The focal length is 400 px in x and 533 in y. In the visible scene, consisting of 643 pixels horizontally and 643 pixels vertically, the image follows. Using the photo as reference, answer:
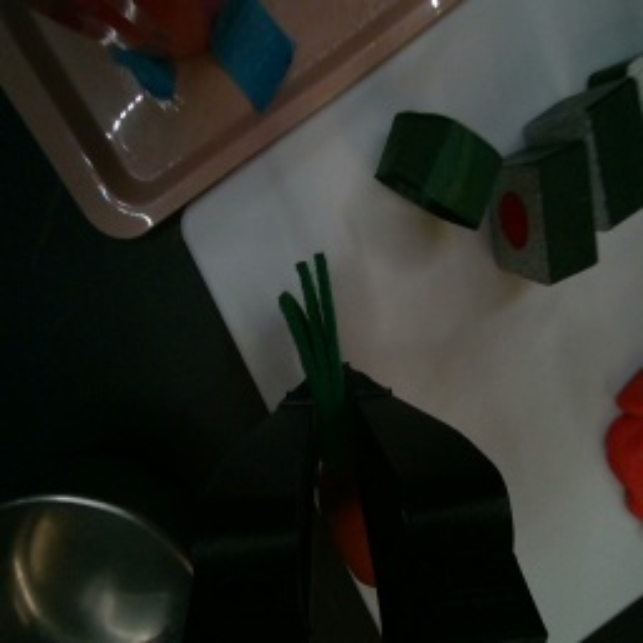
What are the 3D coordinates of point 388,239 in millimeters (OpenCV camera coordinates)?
(29, -28, 176)

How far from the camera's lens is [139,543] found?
0.195 metres

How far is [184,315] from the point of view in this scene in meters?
0.176

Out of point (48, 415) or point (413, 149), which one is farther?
point (48, 415)

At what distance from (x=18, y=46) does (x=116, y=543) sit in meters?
0.166

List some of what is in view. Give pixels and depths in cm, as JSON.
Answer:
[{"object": "soy sauce bowl", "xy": [89, 571], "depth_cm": 19.8}]

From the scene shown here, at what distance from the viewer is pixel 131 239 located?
167 mm

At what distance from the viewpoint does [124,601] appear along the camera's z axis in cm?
20.2

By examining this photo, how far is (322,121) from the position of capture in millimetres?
162

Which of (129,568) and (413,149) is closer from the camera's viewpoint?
(413,149)

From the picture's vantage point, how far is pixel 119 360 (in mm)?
177

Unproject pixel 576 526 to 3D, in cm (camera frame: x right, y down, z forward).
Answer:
(14.4, 8.6, 22.0)

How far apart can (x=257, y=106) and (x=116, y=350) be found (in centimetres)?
10.1

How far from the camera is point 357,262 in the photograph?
17.6cm

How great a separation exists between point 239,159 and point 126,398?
0.320 feet

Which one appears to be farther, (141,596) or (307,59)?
(141,596)

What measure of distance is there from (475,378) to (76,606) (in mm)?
221

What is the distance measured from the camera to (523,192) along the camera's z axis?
0.150 meters
